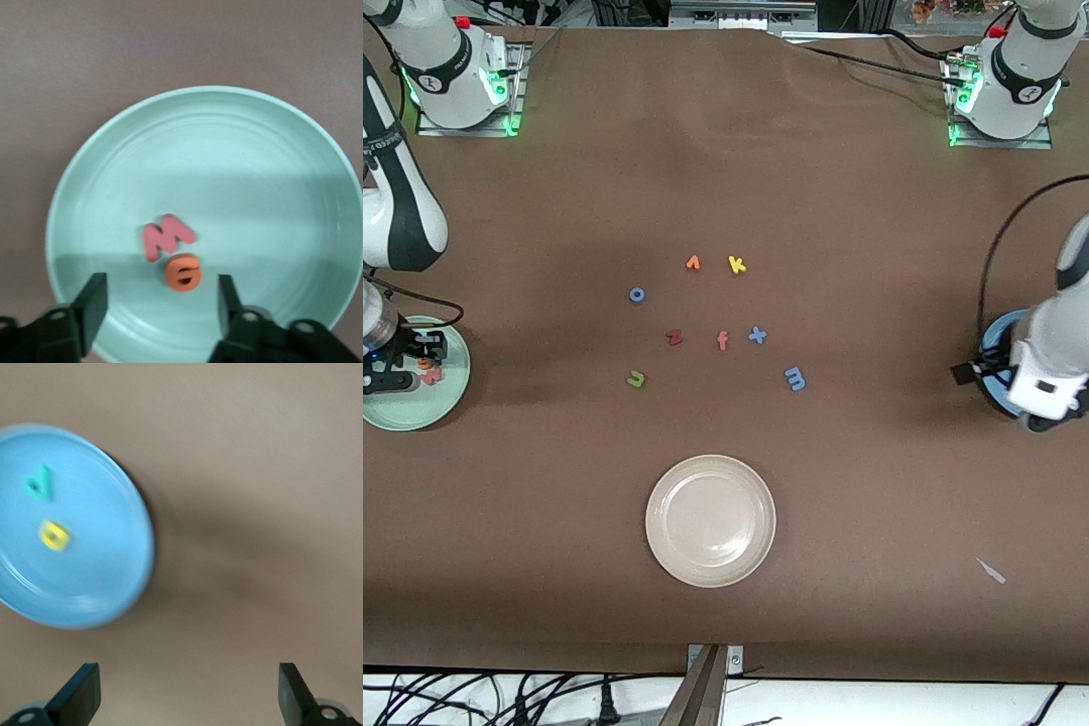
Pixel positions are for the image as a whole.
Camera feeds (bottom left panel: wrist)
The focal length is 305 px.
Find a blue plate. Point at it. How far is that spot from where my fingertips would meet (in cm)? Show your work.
Where the fingertips would meet: pixel (190, 669), depth ≈ 16.4 cm
Blue plate: pixel (104, 590), depth ≈ 32.3 cm
Forward = object depth - fingertip depth = 32.3 - 16.4 = 15.9 cm
Right of the fingertips ≈ -10.1 cm
Down from the fingertips ≈ -2.4 cm
Straight-line distance = sqrt(forward^2 + right^2 + down^2) = sqrt(15.9^2 + (-10.1)^2 + (-2.4)^2) = 19.0 cm
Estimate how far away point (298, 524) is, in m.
0.294
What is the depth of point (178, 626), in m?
0.338
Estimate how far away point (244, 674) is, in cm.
35.0
